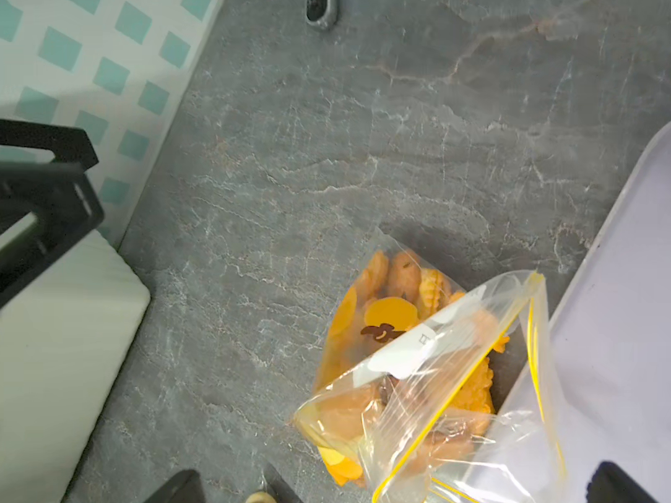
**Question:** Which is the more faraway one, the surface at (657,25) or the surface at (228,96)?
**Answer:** the surface at (228,96)

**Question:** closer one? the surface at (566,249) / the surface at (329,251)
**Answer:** the surface at (566,249)

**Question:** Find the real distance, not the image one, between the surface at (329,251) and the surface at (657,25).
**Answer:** 9.9 inches

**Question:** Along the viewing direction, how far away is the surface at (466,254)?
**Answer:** 10.5 inches

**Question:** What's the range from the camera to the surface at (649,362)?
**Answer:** 7.8 inches

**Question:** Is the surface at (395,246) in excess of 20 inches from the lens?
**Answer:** no

